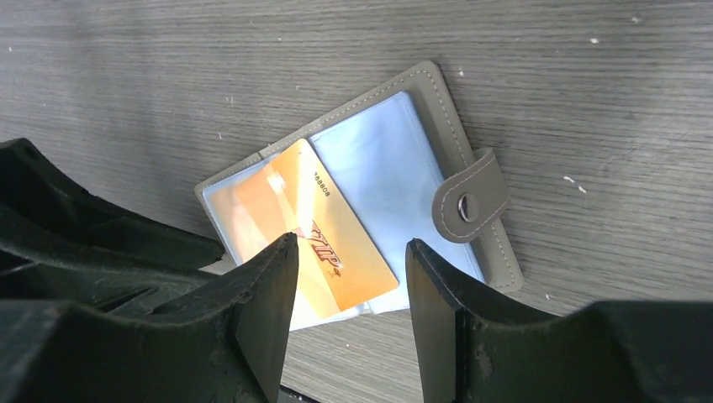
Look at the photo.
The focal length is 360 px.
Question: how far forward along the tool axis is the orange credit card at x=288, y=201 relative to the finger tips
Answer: 0.035 metres

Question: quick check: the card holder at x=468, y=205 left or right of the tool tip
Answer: Right

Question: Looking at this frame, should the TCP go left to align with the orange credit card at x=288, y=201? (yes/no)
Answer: Yes

